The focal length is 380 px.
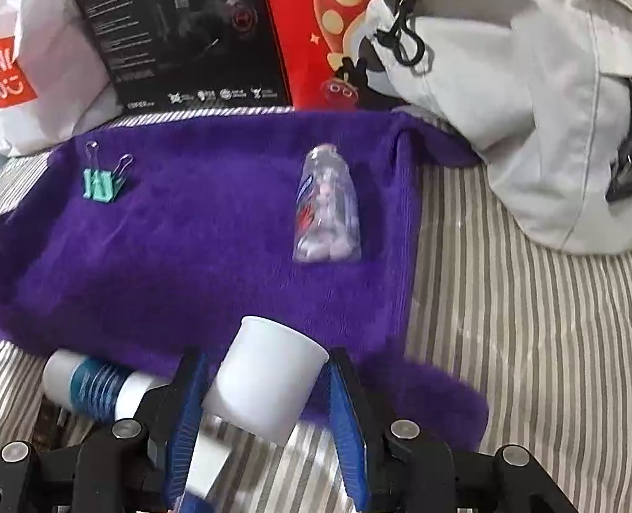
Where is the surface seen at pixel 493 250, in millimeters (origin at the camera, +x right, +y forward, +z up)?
(114, 224, 4)

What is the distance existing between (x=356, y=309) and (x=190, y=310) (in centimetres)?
9.8

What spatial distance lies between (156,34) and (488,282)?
1.186 ft

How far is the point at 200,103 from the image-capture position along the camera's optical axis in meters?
0.368

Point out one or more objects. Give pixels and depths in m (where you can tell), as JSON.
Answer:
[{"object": "grey bag", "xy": [565, 88], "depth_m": 0.139}, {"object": "purple towel", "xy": [166, 242], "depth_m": 0.253}, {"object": "tilted white cup", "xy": [268, 384], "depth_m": 0.102}, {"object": "blue-and-white bottle", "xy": [98, 386], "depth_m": 0.159}, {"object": "small clear bottle", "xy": [327, 207]}, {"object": "green binder clip", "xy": [101, 184], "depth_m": 0.288}]

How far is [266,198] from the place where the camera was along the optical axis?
0.267 metres

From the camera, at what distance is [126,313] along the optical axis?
0.722 ft

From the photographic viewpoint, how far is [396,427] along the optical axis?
7.9 cm

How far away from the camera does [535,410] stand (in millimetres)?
161

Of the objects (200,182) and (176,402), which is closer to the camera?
(176,402)

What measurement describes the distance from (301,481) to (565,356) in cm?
15.7

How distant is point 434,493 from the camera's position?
5.7 centimetres

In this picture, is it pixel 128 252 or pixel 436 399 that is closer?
pixel 436 399

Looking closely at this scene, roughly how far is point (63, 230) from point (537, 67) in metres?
0.369

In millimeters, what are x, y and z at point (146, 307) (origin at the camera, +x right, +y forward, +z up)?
(-108, 222, -33)

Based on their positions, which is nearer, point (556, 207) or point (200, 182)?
point (556, 207)

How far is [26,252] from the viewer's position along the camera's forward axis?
263mm

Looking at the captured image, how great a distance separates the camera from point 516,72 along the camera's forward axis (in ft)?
0.553
